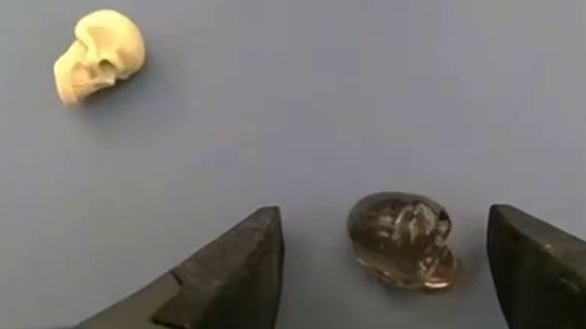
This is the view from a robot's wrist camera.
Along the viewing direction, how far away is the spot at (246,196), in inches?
4.6 inches or so.
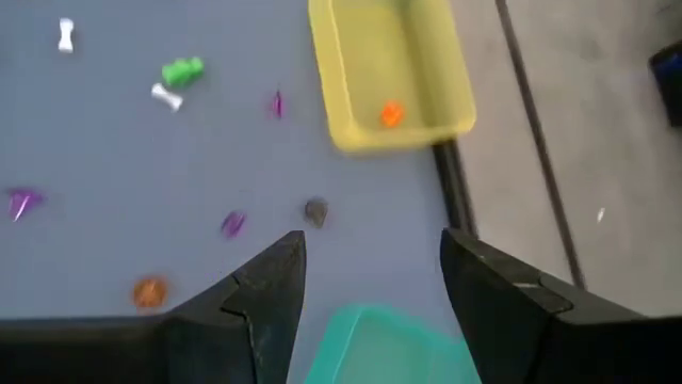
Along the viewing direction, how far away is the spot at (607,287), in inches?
63.8 inches or so.
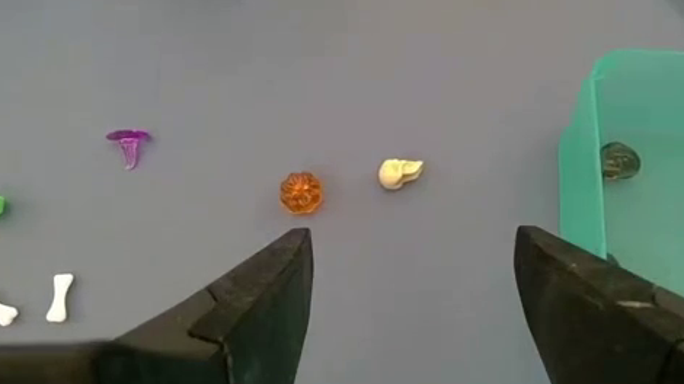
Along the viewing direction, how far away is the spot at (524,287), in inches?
4.0 inches or so.
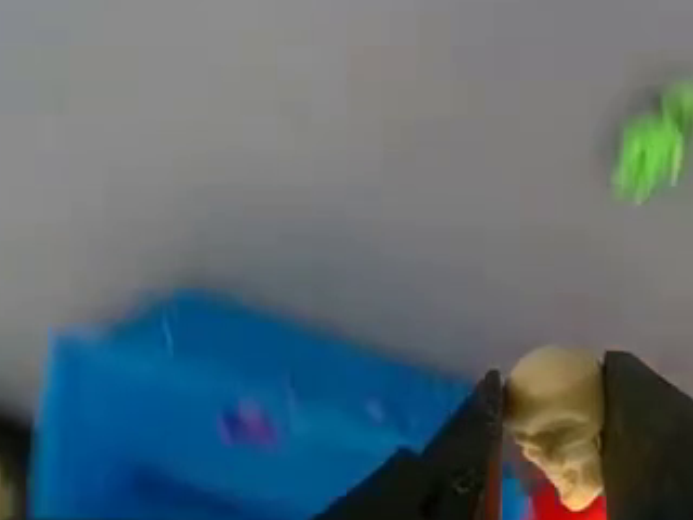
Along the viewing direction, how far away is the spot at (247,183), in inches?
9.7 inches or so.
